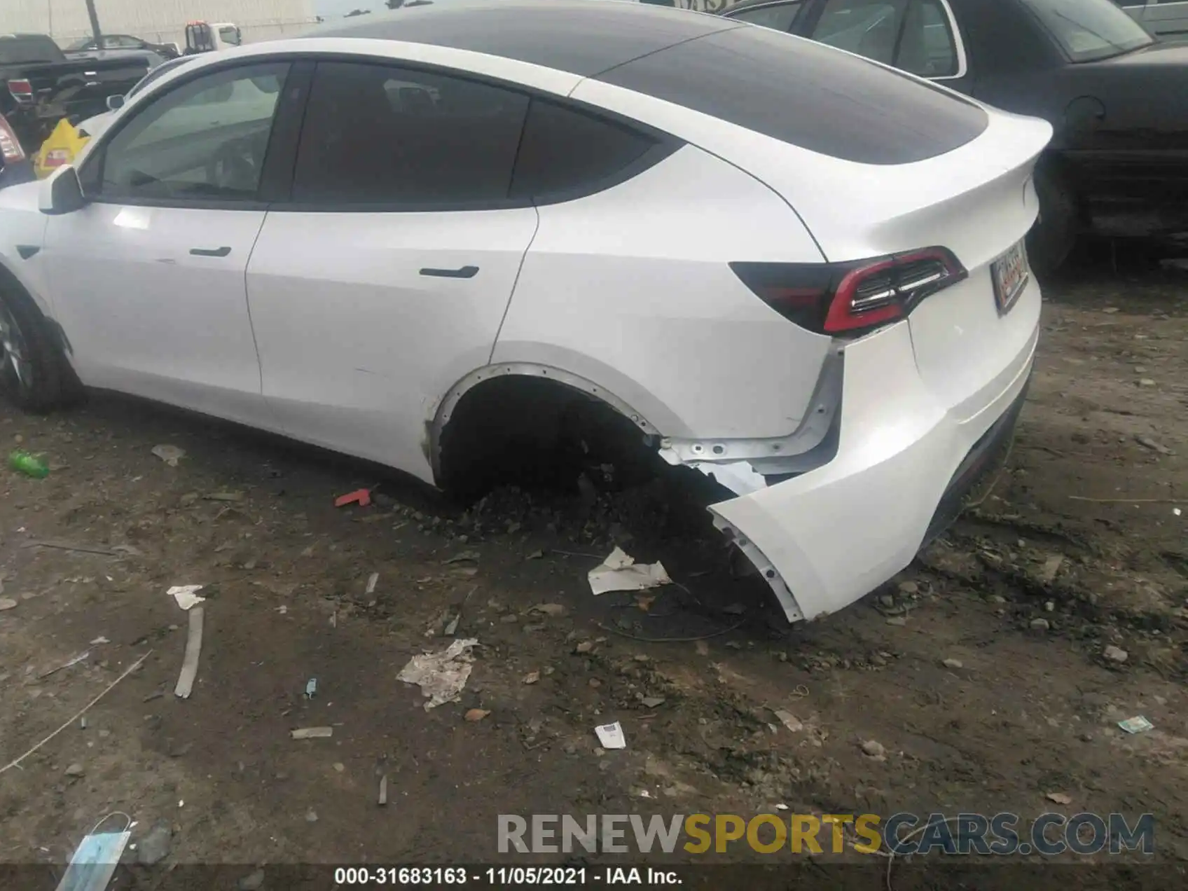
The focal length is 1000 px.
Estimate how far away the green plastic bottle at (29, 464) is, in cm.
420.3
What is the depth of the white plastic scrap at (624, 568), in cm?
300.8
